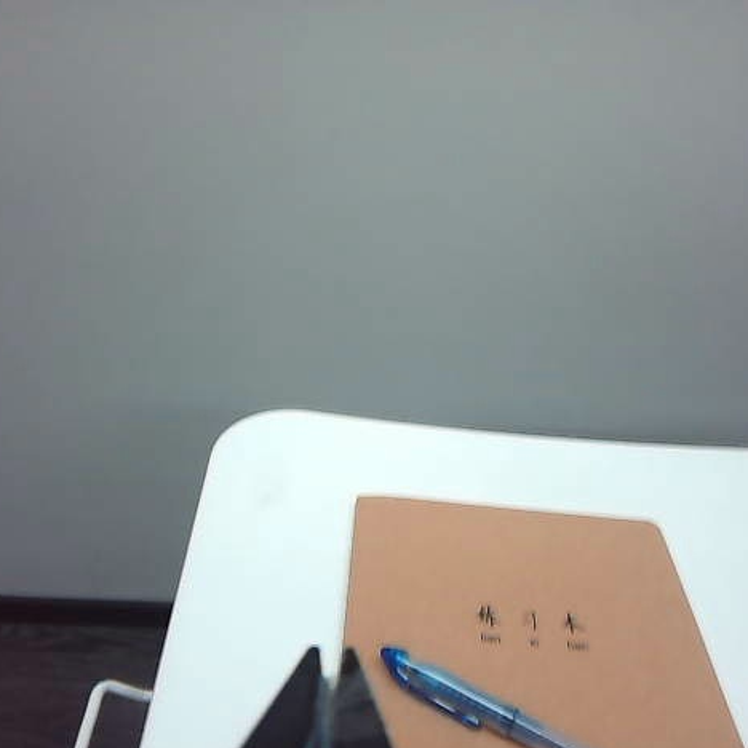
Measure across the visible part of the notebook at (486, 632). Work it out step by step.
True span ≈ 17.8 cm
Edge pixels: (346, 632), (699, 632)
Span in the image = 699 - 346 = 353 px
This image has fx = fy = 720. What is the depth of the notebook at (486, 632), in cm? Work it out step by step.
Distance from the camera = focal length × true span / span in the image = 720 × 17.8 / 353 = 36.3 cm
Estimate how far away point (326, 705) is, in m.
0.092
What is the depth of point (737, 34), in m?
0.677
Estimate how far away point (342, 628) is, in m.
0.351
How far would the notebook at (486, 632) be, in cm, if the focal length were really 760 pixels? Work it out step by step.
Distance from the camera = focal length × true span / span in the image = 760 × 17.8 / 353 = 38.3 cm
